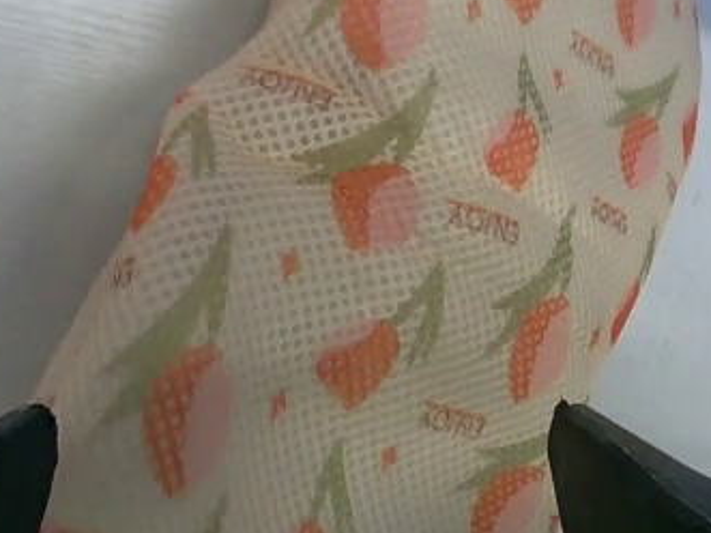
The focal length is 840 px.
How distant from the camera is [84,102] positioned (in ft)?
0.738

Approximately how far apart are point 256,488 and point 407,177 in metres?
0.079

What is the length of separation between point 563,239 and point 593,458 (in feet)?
0.365

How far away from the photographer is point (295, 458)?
0.181 meters

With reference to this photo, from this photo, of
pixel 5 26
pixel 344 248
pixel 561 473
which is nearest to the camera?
pixel 561 473

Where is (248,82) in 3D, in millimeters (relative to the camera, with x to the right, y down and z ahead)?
(-24, -41, 187)

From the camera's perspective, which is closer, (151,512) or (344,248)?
(151,512)

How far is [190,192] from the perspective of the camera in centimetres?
17.7

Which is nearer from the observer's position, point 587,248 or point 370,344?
point 370,344

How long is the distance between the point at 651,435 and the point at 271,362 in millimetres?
268

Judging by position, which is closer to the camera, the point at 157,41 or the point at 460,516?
the point at 460,516

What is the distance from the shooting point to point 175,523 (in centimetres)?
16.8

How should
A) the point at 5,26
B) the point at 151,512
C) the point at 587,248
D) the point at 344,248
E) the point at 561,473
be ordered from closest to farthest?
the point at 561,473
the point at 151,512
the point at 344,248
the point at 5,26
the point at 587,248

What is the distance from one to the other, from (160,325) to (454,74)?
0.314ft

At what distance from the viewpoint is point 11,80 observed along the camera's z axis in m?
0.214

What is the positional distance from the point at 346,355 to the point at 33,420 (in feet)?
0.238

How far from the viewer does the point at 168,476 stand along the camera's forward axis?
0.554ft

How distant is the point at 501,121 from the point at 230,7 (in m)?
0.086

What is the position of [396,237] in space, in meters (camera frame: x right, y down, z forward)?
(0.009, -0.007, 0.196)

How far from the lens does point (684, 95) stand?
270mm

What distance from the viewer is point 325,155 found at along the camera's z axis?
0.625 ft

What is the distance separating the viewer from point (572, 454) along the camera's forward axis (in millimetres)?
137

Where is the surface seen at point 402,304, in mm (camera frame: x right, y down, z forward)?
(11, 9, 196)
